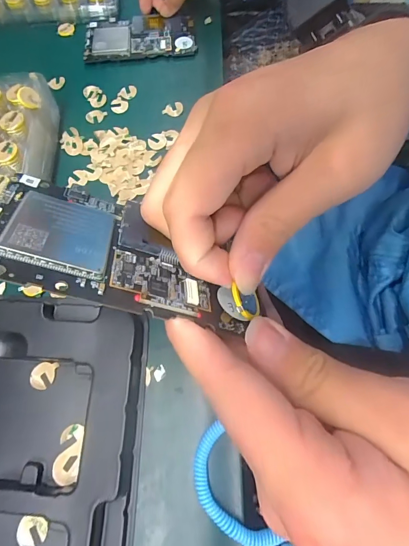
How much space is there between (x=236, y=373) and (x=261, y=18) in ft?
2.09

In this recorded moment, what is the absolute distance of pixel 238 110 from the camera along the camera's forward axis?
0.420 feet

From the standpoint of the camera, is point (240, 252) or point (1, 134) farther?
point (1, 134)

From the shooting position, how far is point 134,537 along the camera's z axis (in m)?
0.25

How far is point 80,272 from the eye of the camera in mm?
142

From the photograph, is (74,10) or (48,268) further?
(74,10)

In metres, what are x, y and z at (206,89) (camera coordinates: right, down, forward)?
(0.002, -0.194, 0.358)

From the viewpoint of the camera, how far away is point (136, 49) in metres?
0.36

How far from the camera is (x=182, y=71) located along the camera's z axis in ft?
1.18

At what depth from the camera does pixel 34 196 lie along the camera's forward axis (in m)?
0.16

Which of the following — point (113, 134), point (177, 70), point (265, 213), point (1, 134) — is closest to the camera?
point (265, 213)

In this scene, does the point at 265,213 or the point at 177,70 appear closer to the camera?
the point at 265,213

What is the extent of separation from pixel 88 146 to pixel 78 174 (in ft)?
0.10

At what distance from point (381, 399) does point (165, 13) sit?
42.3cm

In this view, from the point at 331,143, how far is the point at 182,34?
0.32 metres

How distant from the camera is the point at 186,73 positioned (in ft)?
1.17

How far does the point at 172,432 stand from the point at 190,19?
0.41m

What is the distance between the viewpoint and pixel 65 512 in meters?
0.24

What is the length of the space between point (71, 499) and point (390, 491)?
0.19m

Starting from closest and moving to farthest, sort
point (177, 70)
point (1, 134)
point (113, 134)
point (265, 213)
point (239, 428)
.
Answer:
point (239, 428) < point (265, 213) < point (1, 134) < point (113, 134) < point (177, 70)

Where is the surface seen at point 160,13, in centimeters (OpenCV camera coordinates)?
(-5.1, -30.2, 37.5)

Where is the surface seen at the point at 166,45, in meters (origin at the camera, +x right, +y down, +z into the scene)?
(-0.042, -0.254, 0.366)

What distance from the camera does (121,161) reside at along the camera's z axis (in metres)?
0.32
